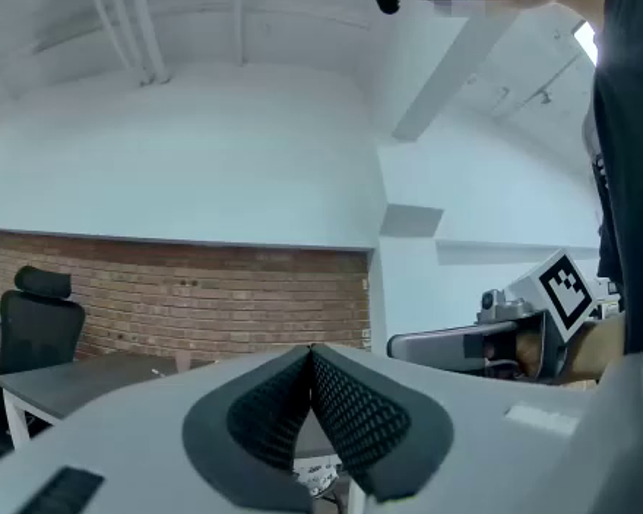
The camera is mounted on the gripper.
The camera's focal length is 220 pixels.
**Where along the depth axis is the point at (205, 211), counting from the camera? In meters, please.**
1.17 meters.

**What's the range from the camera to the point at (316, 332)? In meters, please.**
1.30 meters.

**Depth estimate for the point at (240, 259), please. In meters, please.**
1.29 meters.

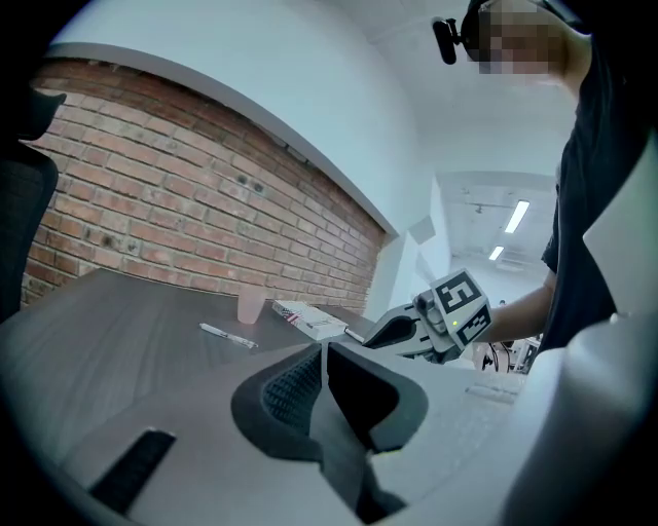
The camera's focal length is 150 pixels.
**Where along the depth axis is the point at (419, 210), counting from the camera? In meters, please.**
1.14 meters.

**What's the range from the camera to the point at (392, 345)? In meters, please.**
0.21 meters.

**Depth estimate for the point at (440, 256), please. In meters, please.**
2.76 meters.

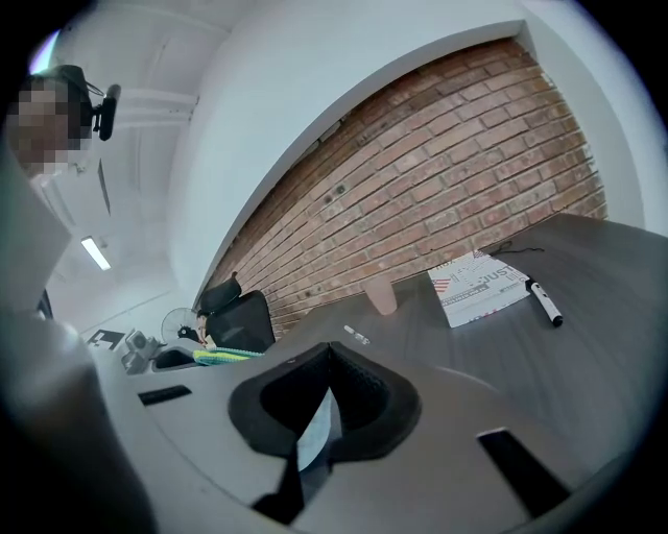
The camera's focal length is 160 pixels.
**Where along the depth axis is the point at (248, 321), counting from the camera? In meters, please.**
0.83 meters.

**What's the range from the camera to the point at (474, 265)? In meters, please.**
0.32 meters.

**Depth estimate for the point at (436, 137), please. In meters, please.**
0.39 meters.

